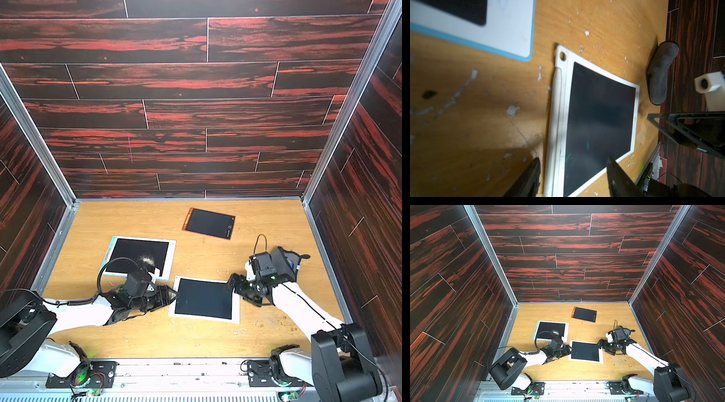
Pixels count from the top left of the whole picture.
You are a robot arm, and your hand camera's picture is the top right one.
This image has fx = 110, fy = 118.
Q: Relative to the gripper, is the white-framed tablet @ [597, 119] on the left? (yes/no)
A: No
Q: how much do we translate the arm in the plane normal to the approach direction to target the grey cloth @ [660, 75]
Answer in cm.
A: Right 25.4 centimetres and up 0.4 centimetres
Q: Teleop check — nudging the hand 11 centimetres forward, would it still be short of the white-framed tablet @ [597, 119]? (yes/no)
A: No
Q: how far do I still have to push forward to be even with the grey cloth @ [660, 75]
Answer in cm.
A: 24.9 centimetres
